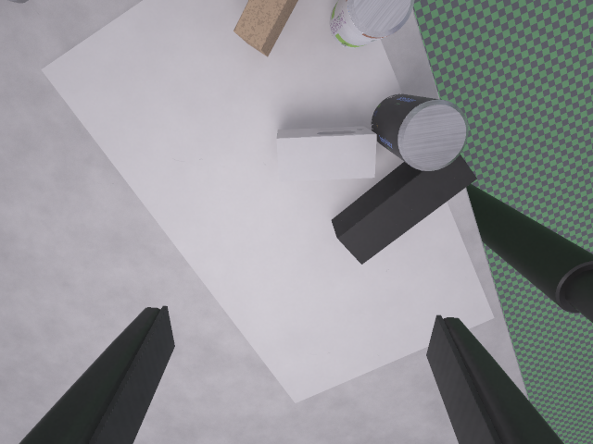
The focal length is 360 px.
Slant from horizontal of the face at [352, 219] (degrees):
89 deg
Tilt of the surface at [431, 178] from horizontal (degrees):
0 deg
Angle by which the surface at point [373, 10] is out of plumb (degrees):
90 deg
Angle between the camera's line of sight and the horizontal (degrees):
68 deg
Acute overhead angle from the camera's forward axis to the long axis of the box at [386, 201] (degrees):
53 deg
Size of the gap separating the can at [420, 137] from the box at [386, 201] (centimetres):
1.4 cm
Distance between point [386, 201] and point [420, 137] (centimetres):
10.3 cm
